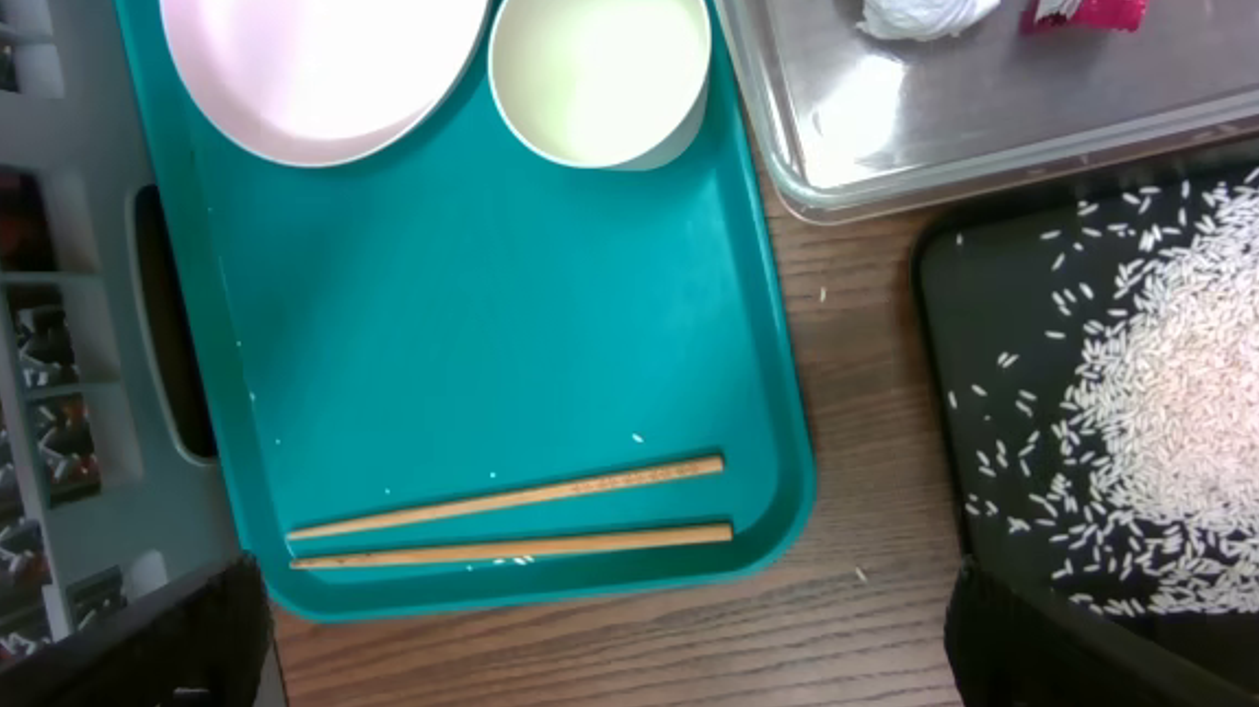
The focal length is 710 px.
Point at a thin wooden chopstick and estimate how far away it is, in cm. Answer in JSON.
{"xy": [666, 473], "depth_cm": 32.7}
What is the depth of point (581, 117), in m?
0.247
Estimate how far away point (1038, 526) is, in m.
0.289
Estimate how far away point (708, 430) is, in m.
0.323
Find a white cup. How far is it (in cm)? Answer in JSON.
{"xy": [603, 36], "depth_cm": 24.1}
